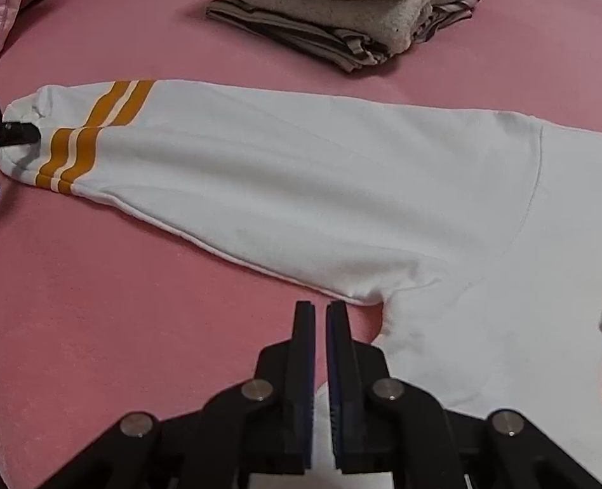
the spot at 556,4 depth value (m): 0.392
sensor-to-spot at 414,176 distance (m): 0.222
the spot at 231,166 distance to camera (m): 0.228
depth to the spot at 411,129 (m): 0.248
camera-to-spot at 482,68 distance (m): 0.305
real distance the spot at 600,211 to the spot at 239,274 (m): 0.225
sensor-to-spot at 600,211 distance (m): 0.195
the spot at 239,274 depth (m): 0.199
